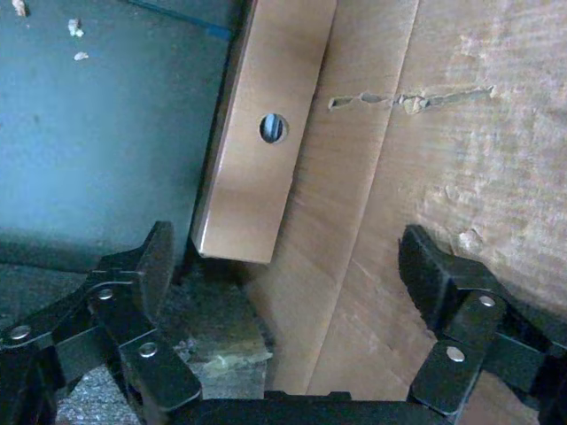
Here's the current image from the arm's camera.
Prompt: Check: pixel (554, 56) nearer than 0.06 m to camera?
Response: Nope.

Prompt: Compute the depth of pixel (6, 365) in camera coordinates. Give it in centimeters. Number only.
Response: 7.7

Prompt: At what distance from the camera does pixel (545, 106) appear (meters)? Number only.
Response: 0.121

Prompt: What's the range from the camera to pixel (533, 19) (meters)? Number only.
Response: 0.128

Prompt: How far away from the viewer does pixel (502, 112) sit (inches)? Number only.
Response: 5.2

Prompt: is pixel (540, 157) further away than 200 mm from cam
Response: Nope.

